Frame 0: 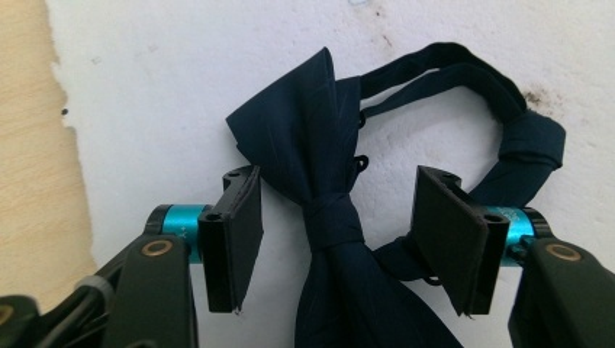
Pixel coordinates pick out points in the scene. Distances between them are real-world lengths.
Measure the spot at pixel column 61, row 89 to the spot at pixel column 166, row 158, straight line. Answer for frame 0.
~66 mm
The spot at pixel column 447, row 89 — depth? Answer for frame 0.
~135 mm
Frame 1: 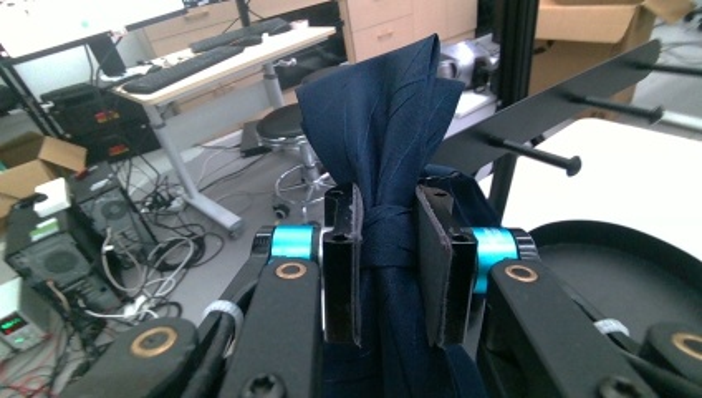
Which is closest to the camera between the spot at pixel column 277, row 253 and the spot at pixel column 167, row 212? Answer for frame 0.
the spot at pixel column 167, row 212
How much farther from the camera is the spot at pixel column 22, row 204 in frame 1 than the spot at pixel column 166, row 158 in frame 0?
1117 mm
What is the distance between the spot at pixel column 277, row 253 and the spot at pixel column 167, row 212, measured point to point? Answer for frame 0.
~52 mm
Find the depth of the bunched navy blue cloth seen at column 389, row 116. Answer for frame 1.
~110 mm
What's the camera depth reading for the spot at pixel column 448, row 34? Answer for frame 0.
~145 mm
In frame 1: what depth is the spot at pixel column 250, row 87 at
~1739 mm
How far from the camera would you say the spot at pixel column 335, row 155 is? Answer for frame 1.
~116 mm
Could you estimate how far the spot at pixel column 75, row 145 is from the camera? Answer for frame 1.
~2153 mm
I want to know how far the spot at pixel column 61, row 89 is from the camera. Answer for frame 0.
~145 mm
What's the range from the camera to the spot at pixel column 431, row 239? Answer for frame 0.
~86 mm
